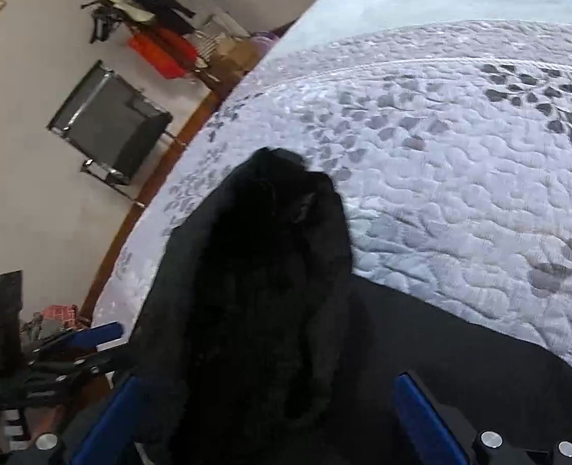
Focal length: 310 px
Is the point at column 402, row 229 further away from the camera than the black chair at column 110, row 126? Return a boolean.
Answer: False
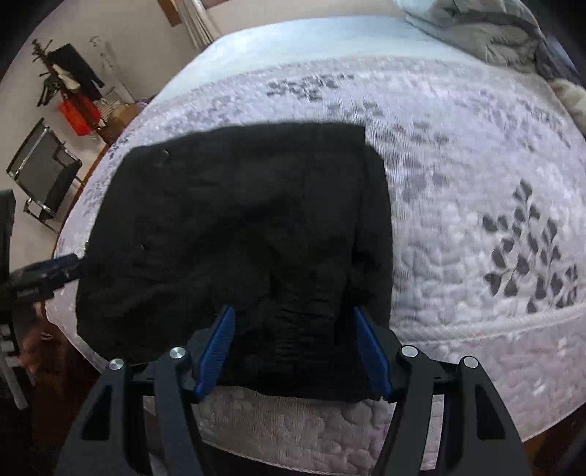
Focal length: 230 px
Is the point at column 379, row 410 further away from the camera than the point at column 260, row 63? Return a boolean.
Answer: False
